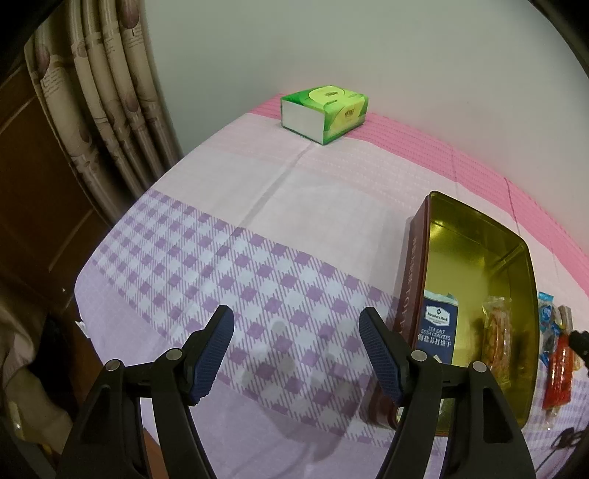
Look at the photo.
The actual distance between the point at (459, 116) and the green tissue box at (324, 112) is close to 30 cm.
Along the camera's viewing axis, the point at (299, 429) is 13 cm out.
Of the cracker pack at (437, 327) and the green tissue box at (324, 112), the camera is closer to the cracker pack.
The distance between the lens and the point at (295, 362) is 16 cm.
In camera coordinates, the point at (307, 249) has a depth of 22 cm.
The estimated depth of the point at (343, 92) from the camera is 32 cm.
